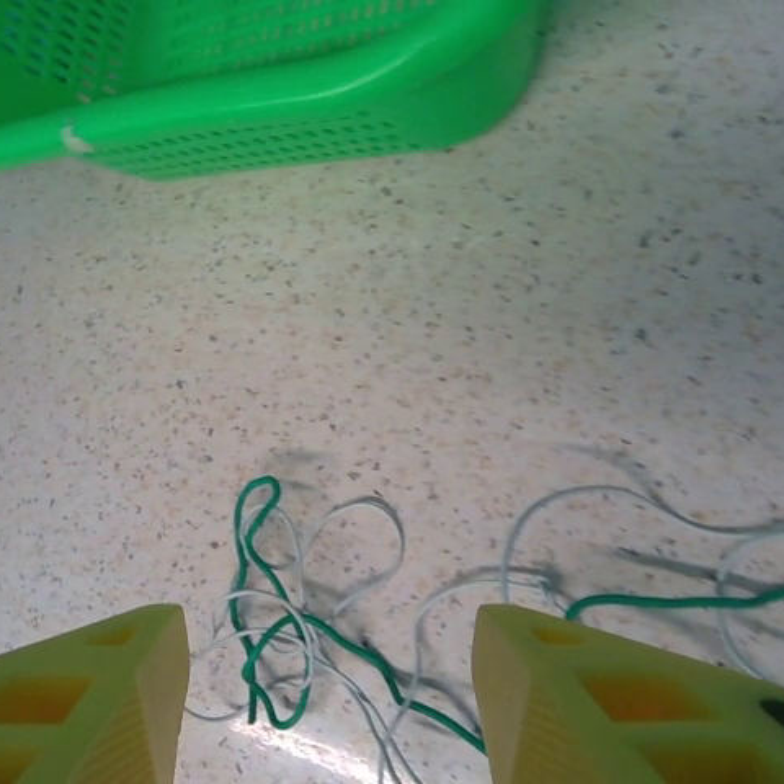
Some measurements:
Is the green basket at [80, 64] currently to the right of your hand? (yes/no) no
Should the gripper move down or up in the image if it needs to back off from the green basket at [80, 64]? down
